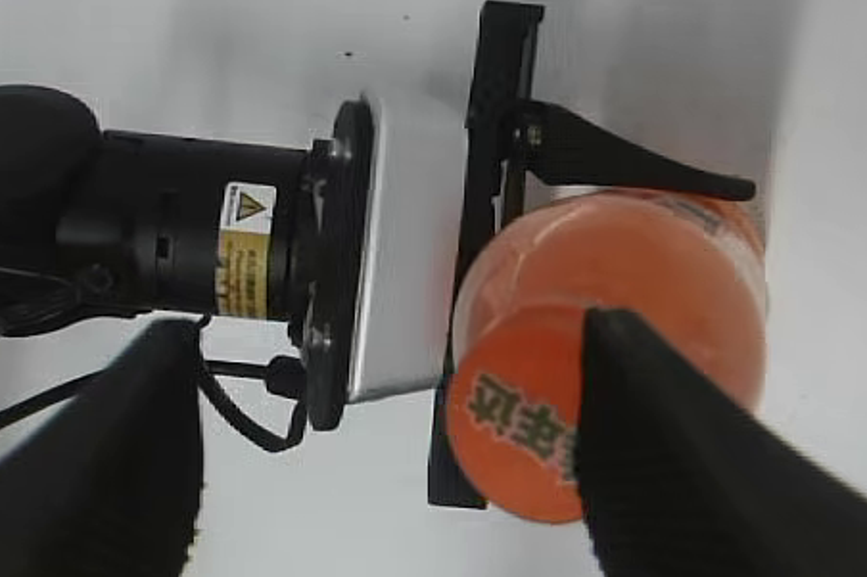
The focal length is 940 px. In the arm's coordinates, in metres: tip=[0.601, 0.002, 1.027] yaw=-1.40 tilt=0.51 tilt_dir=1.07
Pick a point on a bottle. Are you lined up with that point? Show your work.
Bottle: pixel (668, 257)
Going straight down, the gripper lands at: (499, 297)
Gap right in the image ≈ 0.026 m
Gap up in the image ≈ 0.006 m
Image right, in the arm's axes = (cos(yaw), sin(yaw)) = (cos(-1.40), sin(-1.40)) = (0.170, -0.985)
Image up, in the arm's axes = (-sin(yaw), cos(yaw)) = (0.985, 0.170)
Move = gap right · image right + gap up · image up = 0.026 · (0.170, -0.985) + 0.006 · (0.985, 0.170) = (0.010, -0.025) m
Target = tip + move = (0.601, 0.002) + (0.010, -0.025) = (0.611, -0.023) m
Distance to move = √(0.010² + (-0.025)²) = 0.027 m
Lined up (within 0.02 m)? 0.027 ≥ 0.02, so no
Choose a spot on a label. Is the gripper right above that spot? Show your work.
Label: pixel (246, 221)
Going straight down, the gripper lands at: (499, 297)
Gap right in the image ≈ -0.095 m
Gap up in the image ≈ -0.003 m
Image right, in the arm's axes = (cos(yaw), sin(yaw)) = (cos(-1.40), sin(-1.40)) = (0.170, -0.985)
Image up, in the arm's axes = (-sin(yaw), cos(yaw)) = (0.985, 0.170)
Move = gap right · image right + gap up · image up = -0.095 · (0.170, -0.985) + (-0.003) · (0.985, 0.170) = (-0.019, 0.093) m
Target = tip + move = (0.601, 0.002) + (-0.019, 0.093) = (0.582, 0.095) m
Distance to move = √((-0.019)² + 0.093²) = 0.095 m
Lined up (within 0.02 m)? 0.095 ≥ 0.02, so no
